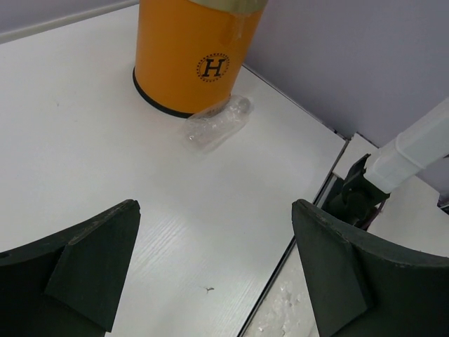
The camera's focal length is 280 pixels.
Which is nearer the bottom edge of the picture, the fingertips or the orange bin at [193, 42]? The fingertips are nearer the bottom of the picture than the orange bin at [193, 42].
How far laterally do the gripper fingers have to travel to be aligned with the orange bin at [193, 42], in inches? 1.9 in left, roughly.
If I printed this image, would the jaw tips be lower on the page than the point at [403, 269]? No.
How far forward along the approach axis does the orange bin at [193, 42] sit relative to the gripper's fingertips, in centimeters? 37.9 cm or so.
